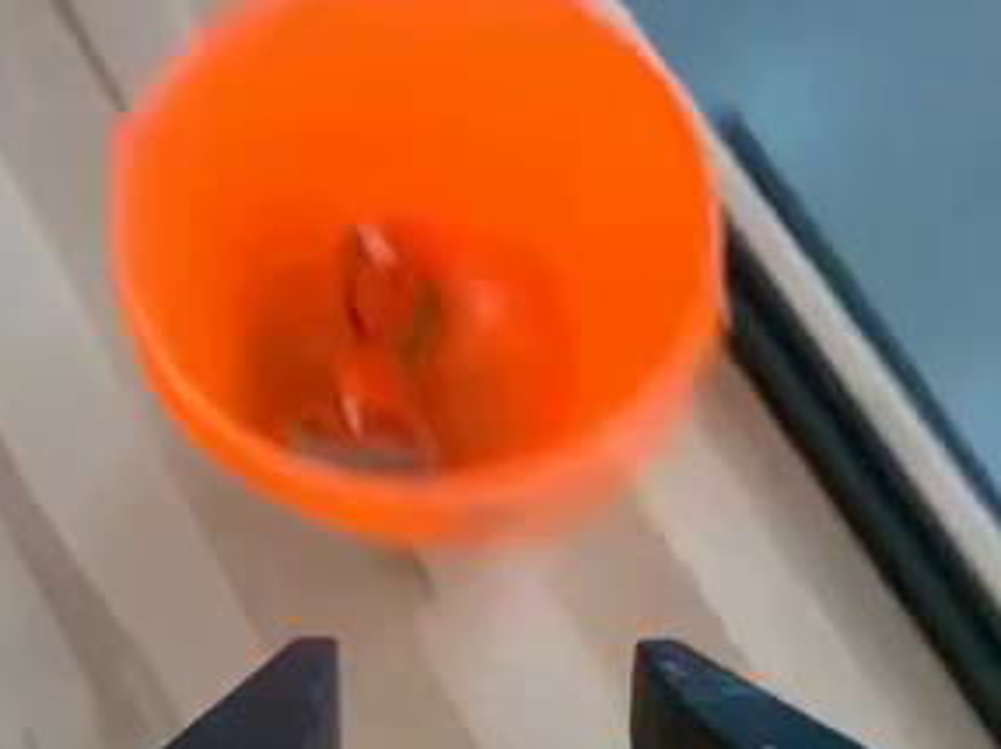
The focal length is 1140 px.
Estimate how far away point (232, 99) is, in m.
0.303
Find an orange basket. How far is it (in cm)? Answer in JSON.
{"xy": [421, 239], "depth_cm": 38.3}
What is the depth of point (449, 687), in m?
0.363
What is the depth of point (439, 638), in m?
0.366
